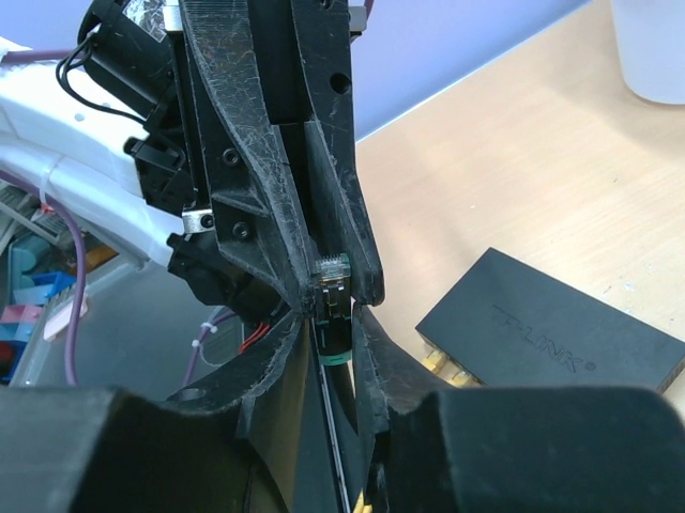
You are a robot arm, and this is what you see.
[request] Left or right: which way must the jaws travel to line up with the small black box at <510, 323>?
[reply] right
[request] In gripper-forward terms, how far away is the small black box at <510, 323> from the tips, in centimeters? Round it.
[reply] Around 9 cm forward.
